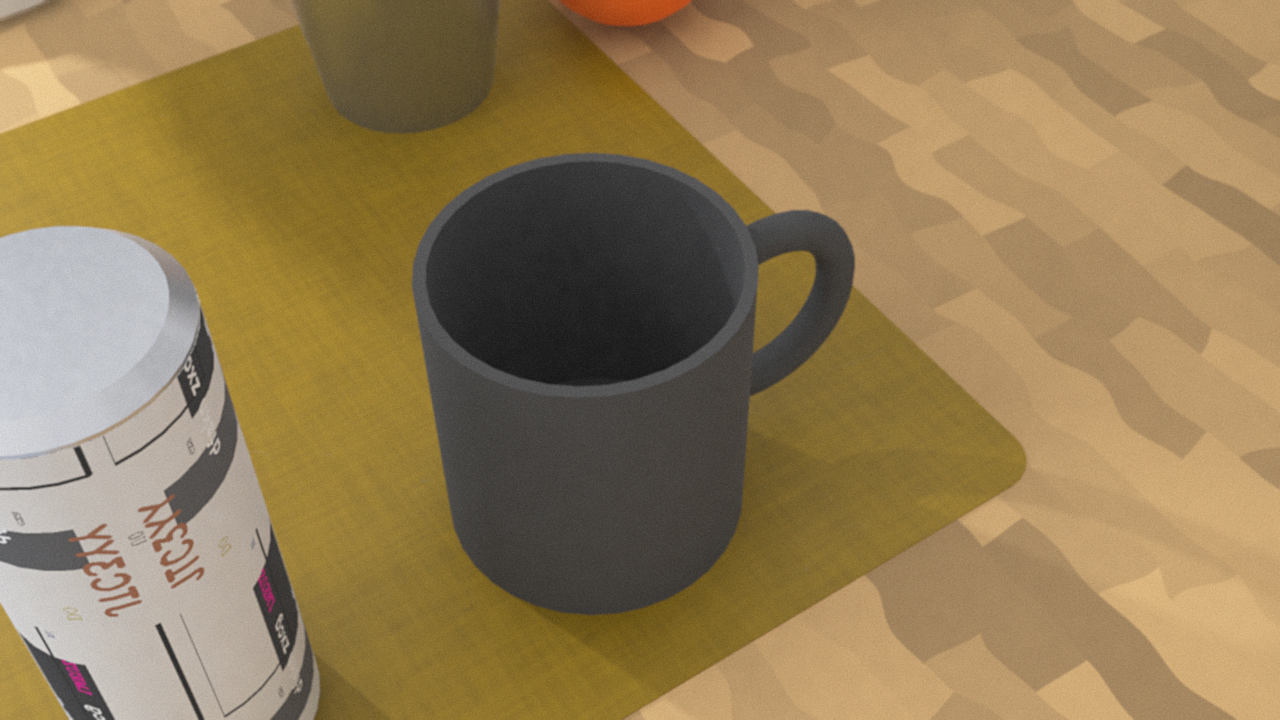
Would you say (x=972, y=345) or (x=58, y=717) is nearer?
(x=58, y=717)

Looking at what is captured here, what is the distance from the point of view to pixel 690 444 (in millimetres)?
333

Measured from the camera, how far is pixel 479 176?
1.573 ft

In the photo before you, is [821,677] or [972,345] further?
[972,345]

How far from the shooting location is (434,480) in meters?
0.399

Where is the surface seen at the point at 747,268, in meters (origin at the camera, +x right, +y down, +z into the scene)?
(0.024, -0.020, 0.334)

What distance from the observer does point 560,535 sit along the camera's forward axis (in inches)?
13.64

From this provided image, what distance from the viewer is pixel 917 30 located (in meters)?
0.530

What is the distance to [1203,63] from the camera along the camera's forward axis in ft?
1.693

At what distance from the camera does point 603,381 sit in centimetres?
41.6

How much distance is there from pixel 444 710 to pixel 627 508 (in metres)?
0.066

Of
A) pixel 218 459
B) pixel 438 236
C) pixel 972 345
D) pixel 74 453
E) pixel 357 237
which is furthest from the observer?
pixel 357 237

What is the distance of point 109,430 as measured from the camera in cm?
24.4

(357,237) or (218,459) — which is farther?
(357,237)

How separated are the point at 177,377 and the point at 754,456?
18.7 centimetres

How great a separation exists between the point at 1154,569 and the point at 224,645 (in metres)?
0.226

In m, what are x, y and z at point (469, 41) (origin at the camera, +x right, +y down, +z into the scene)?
(-0.054, -0.100, 0.475)

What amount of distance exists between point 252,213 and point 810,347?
186 mm

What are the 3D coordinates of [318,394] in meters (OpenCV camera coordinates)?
(-0.089, 0.010, 0.419)

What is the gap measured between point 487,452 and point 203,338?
8.7 cm

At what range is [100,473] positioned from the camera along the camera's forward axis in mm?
248

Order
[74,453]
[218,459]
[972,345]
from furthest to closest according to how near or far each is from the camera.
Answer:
1. [972,345]
2. [218,459]
3. [74,453]
